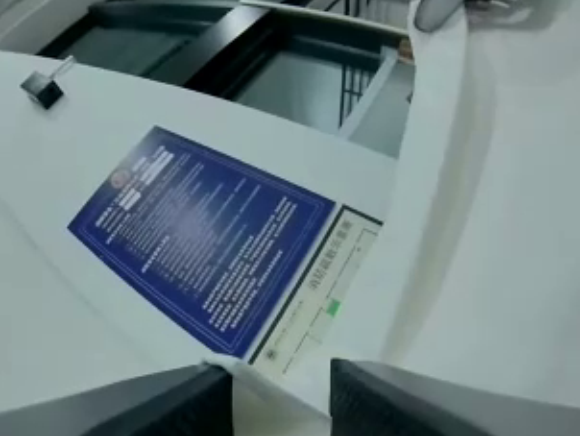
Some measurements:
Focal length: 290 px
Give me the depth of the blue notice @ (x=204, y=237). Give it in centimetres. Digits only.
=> 47.9
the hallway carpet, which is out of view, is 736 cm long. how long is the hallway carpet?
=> 736 cm
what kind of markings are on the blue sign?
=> rows of white writing
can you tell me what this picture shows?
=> a tilted, wide-angle view of a pale wall with a blue printed notice and a lighter one beside it, a window-like opening above, and dark gripper jaws at the bottom edge.
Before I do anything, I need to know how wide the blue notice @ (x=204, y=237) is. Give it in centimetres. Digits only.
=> 29.0
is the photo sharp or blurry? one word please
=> blurry
